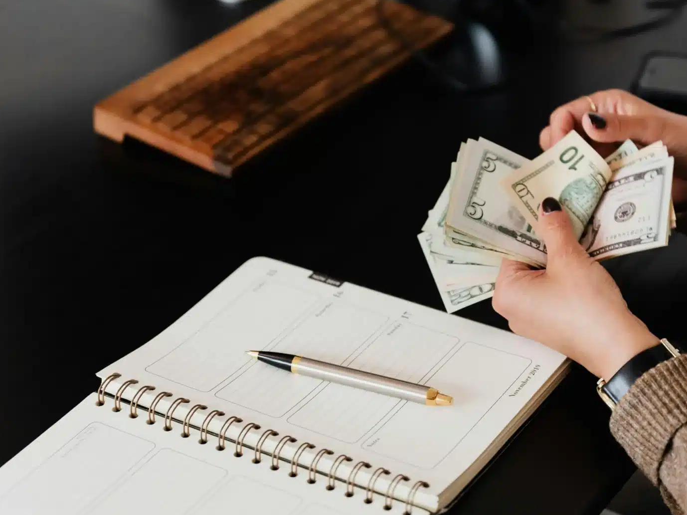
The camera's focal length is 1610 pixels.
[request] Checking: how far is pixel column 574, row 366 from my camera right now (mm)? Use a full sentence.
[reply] The camera sees pixel column 574, row 366 at a depth of 873 millimetres.
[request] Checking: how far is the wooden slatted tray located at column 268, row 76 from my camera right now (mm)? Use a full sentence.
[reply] The camera sees the wooden slatted tray located at column 268, row 76 at a depth of 1106 millimetres.
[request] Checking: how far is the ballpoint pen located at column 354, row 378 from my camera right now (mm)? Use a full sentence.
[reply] The camera sees the ballpoint pen located at column 354, row 378 at a depth of 844 millimetres.
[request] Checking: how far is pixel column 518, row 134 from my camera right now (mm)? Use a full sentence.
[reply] The camera sees pixel column 518, row 134 at a depth of 1062 millimetres.
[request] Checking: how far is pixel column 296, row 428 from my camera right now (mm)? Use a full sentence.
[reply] The camera sees pixel column 296, row 428 at a depth of 823 millimetres.
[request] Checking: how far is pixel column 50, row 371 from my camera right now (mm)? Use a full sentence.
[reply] The camera sees pixel column 50, row 371 at a depth of 871 millimetres.
